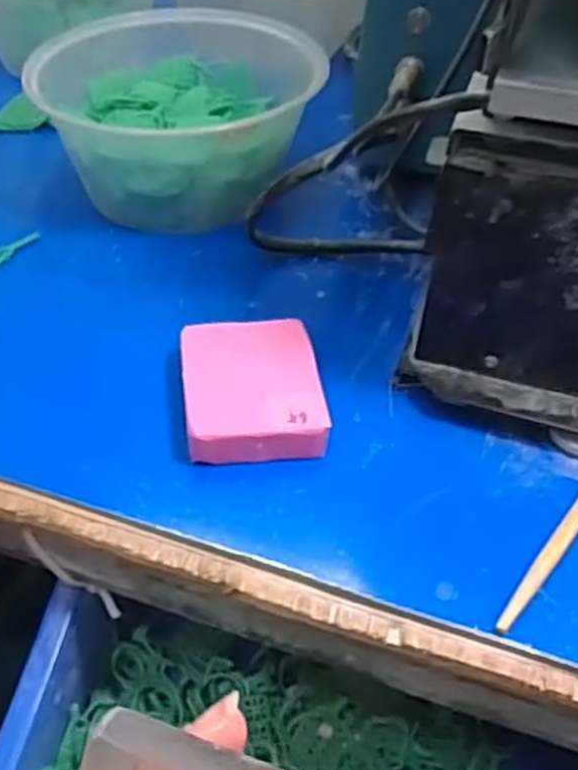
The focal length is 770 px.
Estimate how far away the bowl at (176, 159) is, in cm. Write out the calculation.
Opposite edges: (21, 77), (328, 77)
Physical size ~ 18.6 cm
Size in the image = 328 - 21 = 307 px
Depth = focal length * physical size / size in the image = 770 * 18.6 / 307 = 46.7 cm
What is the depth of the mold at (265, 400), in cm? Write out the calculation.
Opposite edges: (182, 391), (324, 392)
Physical size ~ 6.2 cm
Size in the image = sqrt((324 - 182)**2 + (392 - 391)**2) = 142 px
Depth = focal length * physical size / size in the image = 770 * 6.2 / 142 = 33.6 cm
